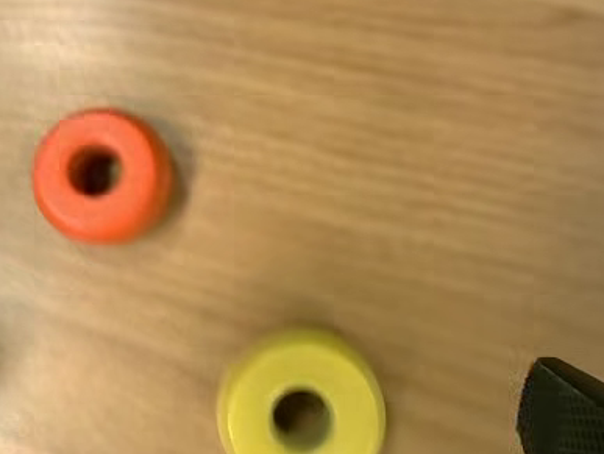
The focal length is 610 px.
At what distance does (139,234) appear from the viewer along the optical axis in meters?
0.197

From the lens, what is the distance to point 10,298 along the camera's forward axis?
7.56 inches

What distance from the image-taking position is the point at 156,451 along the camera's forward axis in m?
0.193

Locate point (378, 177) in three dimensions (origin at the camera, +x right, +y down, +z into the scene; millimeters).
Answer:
(25, -17, 206)

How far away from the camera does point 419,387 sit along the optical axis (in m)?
0.202

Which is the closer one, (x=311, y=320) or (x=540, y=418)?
(x=540, y=418)

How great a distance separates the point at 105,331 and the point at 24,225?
0.147ft

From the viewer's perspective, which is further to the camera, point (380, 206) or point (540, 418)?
point (380, 206)

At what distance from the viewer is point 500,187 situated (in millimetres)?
210

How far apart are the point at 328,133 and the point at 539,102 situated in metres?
0.073

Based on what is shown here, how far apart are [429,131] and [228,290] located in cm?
8.6

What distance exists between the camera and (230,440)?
17.6 cm

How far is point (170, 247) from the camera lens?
0.198 metres

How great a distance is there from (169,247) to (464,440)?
0.111 meters

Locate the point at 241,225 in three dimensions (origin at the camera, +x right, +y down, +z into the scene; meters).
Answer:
(-0.020, -0.001, 0.201)

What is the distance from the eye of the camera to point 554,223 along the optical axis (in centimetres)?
21.0
